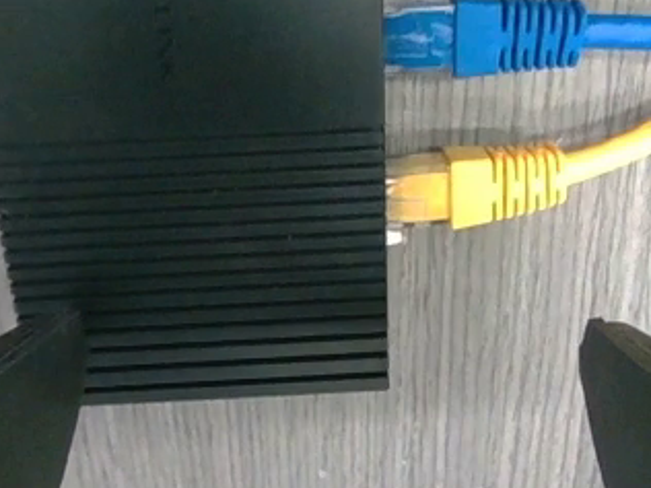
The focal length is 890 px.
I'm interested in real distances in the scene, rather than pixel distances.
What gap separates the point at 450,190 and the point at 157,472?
0.323 ft

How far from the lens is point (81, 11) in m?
0.134

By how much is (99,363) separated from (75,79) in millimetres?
51

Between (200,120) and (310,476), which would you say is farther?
(310,476)

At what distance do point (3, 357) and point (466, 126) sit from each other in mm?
95

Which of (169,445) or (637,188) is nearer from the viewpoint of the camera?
(637,188)

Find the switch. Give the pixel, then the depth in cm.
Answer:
(174, 36), 13.6 cm

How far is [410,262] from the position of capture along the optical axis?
184mm

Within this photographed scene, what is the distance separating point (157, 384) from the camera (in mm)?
162

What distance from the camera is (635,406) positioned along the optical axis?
12.1 cm

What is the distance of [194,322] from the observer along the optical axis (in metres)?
0.156

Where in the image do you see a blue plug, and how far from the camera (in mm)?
[503, 36], 146 mm

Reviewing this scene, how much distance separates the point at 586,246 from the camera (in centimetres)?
18.4

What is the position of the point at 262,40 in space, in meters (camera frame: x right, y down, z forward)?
(-0.010, -0.032, 0.137)

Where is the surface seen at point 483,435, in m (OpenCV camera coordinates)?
(0.036, 0.044, 0.204)

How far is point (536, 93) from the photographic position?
0.556 ft

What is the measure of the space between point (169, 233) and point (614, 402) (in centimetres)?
7.5

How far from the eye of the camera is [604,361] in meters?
0.136

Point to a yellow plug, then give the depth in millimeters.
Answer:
[493,184], 159 millimeters

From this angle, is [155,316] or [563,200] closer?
[155,316]
